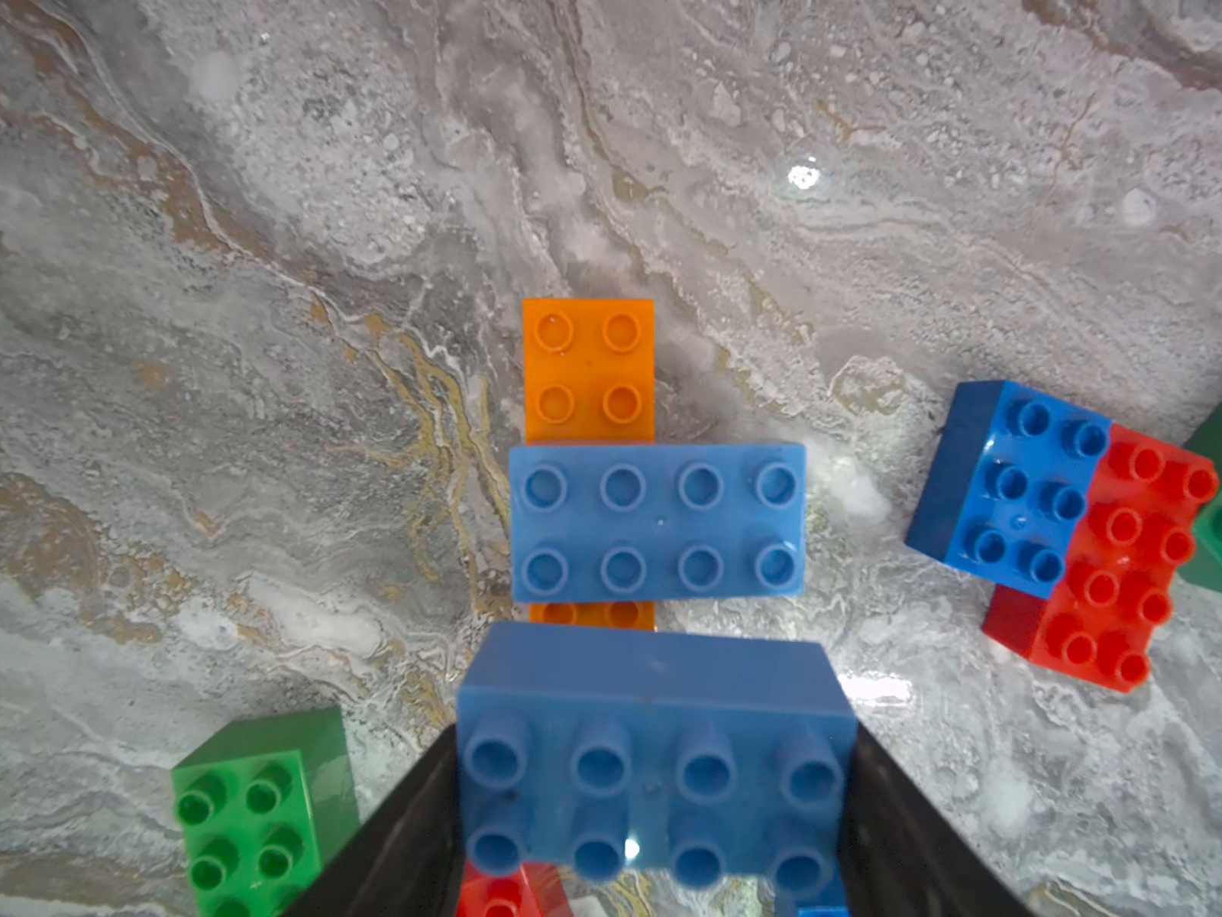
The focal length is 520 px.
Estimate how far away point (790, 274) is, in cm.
14.6
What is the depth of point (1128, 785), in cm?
16.3
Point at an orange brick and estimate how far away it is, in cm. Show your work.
Position in the image: (589, 371)
Edges: (523, 371), (654, 368)
Span in the image = √((654 - 523)² + (371 - 368)²) = 131 px
Real span ≈ 3.1 cm
Depth = focal length · real span / span in the image = 520 · 3.1 / 131 = 12.3 cm
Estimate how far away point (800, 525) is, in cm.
11.2
